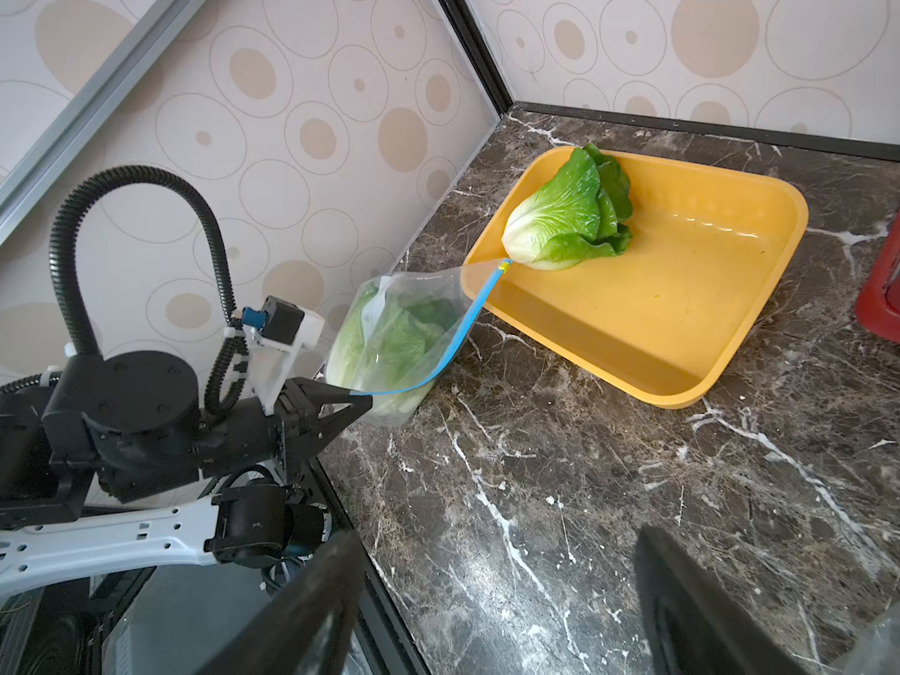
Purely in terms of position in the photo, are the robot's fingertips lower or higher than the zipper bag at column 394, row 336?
Lower.
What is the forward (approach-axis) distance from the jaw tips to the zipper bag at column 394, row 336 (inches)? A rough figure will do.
15 inches.
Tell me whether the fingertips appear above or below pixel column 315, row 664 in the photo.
Above.
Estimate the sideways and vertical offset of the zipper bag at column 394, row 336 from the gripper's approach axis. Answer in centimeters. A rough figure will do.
Left 14 centimeters, down 14 centimeters.
